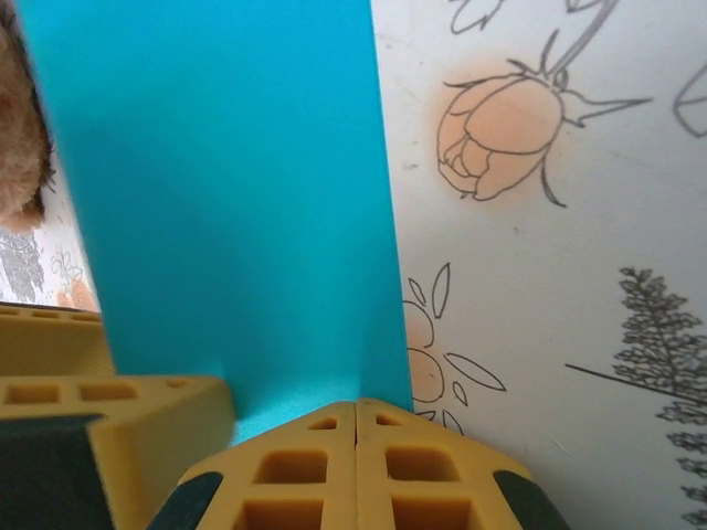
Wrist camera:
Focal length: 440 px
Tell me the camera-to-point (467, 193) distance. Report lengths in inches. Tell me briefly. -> Roughly 2.6 inches.
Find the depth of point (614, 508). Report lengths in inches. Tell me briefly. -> Approximately 2.4 inches.
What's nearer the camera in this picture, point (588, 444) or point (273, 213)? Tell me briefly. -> Should be point (588, 444).
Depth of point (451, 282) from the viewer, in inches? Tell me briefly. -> Roughly 2.8 inches.
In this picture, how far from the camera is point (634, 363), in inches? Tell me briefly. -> About 2.2 inches from the camera.
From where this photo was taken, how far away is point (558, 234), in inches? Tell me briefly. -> It's 2.3 inches away.
